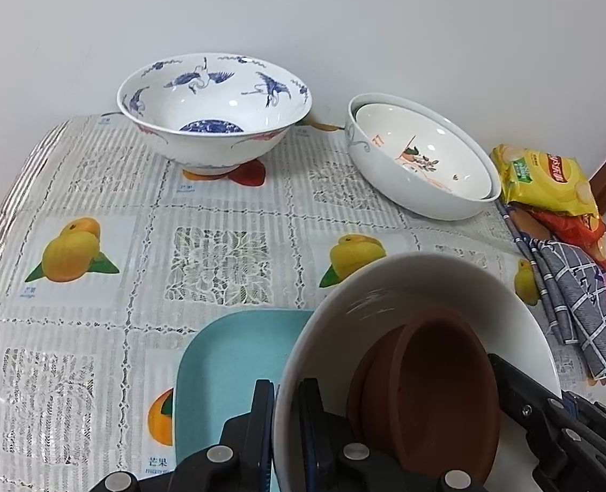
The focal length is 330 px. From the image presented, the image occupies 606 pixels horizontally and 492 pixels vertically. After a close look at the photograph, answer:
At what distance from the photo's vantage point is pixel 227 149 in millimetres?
250

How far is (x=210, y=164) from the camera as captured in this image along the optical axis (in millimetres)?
270

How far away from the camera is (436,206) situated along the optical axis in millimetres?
308

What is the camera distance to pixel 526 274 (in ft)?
1.146

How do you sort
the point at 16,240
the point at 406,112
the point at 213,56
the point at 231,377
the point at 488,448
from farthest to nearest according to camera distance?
1. the point at 406,112
2. the point at 213,56
3. the point at 16,240
4. the point at 231,377
5. the point at 488,448

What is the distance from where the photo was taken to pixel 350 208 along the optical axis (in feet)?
1.081

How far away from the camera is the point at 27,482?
0.114 meters

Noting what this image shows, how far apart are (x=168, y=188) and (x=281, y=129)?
0.389ft

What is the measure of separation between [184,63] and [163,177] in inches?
5.46

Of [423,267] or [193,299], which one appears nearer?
[423,267]

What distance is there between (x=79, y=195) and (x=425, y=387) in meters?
0.319

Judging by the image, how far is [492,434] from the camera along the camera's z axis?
0.096 m

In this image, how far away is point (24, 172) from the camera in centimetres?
26.5

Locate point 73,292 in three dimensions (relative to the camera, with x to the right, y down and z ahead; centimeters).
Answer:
(-17.4, 2.8, 20.6)

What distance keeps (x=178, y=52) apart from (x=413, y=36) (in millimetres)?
278

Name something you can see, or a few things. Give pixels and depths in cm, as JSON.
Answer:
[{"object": "teal plate", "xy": [231, 356], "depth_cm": 19.4}, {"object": "brown bowl", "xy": [441, 399], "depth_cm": 11.4}, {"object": "white bowl", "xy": [397, 286], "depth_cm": 11.9}, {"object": "blue crane bowl", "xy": [213, 104], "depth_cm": 34.6}, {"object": "fruit-print tablecloth", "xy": [75, 351], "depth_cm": 18.1}]

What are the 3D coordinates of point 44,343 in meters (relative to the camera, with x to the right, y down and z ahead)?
(-0.186, 0.061, 0.176)

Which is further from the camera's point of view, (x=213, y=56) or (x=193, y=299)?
(x=213, y=56)
